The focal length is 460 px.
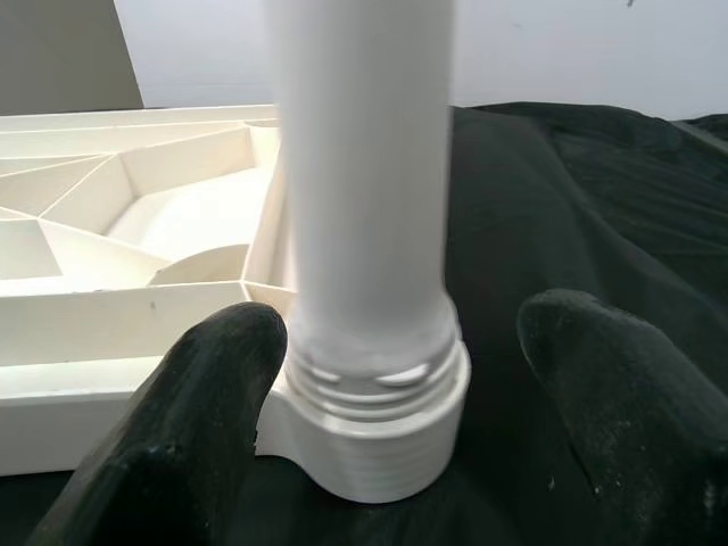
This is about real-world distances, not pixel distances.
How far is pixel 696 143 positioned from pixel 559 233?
258mm

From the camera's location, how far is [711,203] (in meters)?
0.343

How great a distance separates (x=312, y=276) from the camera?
4.39 inches

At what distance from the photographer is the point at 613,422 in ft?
0.225

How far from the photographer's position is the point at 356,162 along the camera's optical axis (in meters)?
0.091

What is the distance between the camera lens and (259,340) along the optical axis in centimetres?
8.6

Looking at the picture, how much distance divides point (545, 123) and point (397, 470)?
462mm

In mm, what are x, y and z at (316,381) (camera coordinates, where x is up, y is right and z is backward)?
(-29, -12, -117)

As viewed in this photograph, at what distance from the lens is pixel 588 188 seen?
35.9cm

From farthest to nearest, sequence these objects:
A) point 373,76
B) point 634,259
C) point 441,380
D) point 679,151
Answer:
point 679,151
point 634,259
point 441,380
point 373,76

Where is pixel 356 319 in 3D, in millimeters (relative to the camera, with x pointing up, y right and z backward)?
(-12, -2, -111)

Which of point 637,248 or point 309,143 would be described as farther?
point 637,248

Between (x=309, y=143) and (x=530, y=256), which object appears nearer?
(x=309, y=143)

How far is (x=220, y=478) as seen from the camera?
0.213ft

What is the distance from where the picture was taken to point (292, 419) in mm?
127

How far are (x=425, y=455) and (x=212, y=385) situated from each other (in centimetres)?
8.1

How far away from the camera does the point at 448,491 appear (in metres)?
0.136

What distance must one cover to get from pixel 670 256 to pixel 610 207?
0.225 feet

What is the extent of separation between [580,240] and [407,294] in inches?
8.30

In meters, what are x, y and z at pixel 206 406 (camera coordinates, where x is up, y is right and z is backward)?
(-0.019, -0.022, -0.063)

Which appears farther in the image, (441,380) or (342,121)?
(441,380)

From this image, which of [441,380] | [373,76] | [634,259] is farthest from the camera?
[634,259]
